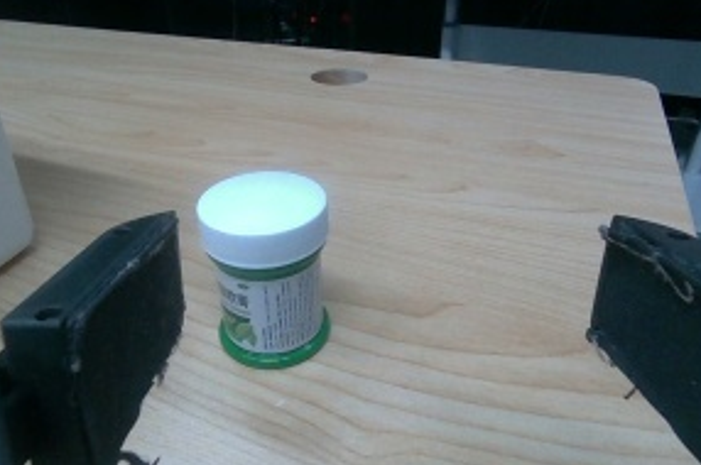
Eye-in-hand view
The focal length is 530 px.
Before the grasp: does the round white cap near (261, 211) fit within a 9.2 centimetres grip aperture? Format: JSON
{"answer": true}
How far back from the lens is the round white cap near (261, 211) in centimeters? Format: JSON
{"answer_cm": 16.1}
